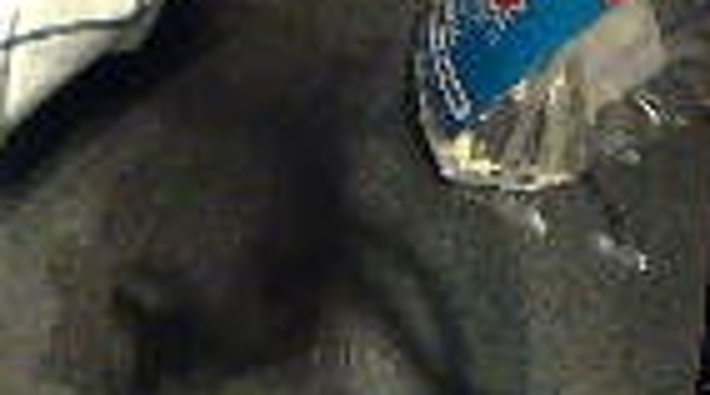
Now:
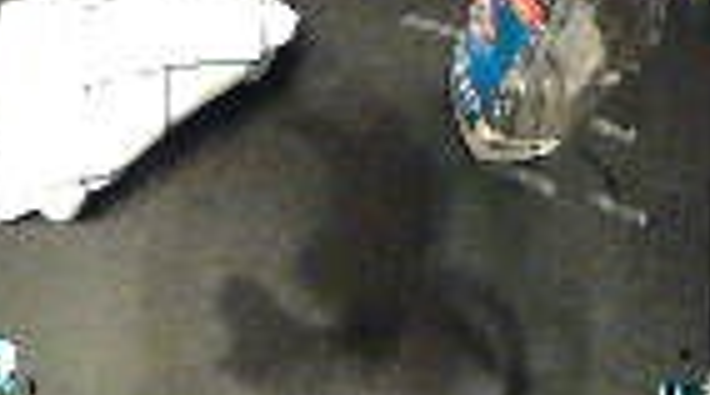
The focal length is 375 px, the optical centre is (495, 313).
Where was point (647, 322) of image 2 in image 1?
[638, 381]
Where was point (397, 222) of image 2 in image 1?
[330, 267]
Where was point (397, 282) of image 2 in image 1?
[330, 356]
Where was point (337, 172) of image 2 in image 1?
[243, 187]
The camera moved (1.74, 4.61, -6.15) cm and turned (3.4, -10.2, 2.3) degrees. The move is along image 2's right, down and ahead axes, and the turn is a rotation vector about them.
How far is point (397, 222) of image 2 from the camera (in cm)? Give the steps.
Same point in image 1: (330, 267)
Lens distortion: too large to triangulate
Depth by eye ≈ 21.4 cm
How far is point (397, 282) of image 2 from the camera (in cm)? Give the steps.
Same point in image 1: (330, 356)
Lens distortion: too large to triangulate
Depth by eye ≈ 21.2 cm
